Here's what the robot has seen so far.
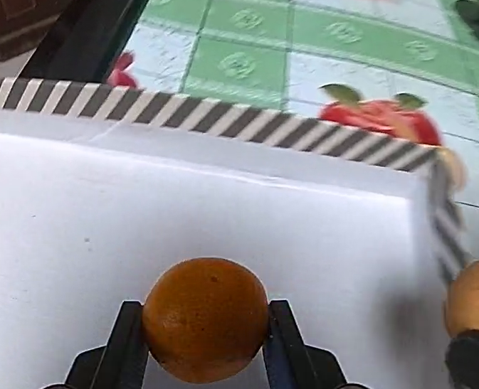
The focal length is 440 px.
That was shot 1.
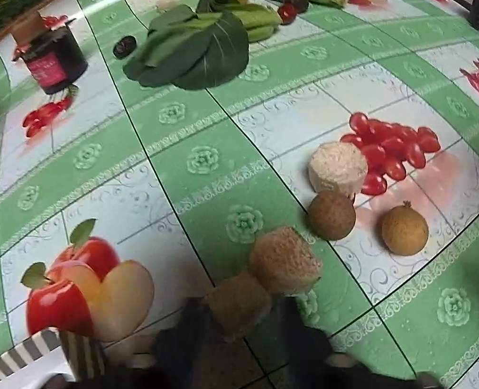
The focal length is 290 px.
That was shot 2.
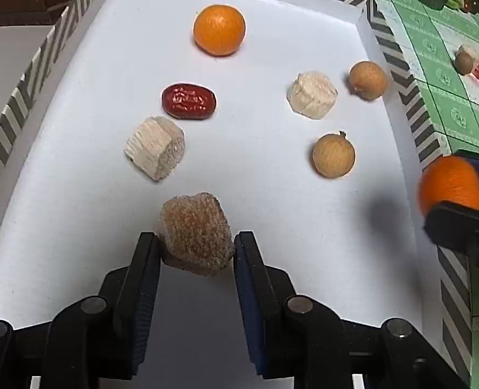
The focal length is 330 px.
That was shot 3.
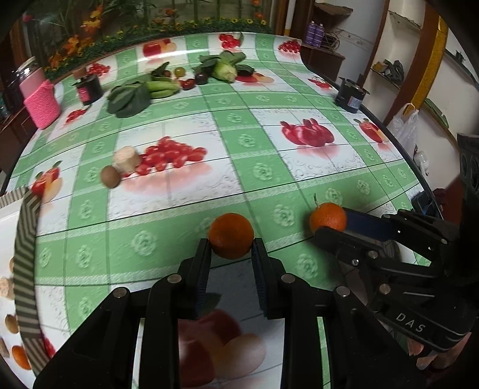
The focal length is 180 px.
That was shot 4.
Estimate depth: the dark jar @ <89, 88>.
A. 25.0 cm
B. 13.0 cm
A. 25.0 cm
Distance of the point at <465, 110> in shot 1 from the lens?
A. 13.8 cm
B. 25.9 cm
B. 25.9 cm
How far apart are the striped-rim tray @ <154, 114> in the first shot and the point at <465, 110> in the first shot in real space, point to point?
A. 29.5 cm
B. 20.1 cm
B. 20.1 cm
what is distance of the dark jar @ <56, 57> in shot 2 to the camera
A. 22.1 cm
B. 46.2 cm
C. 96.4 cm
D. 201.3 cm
A. 22.1 cm
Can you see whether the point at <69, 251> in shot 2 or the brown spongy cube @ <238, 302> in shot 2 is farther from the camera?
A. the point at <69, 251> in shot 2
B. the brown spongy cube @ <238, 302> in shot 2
A. the point at <69, 251> in shot 2
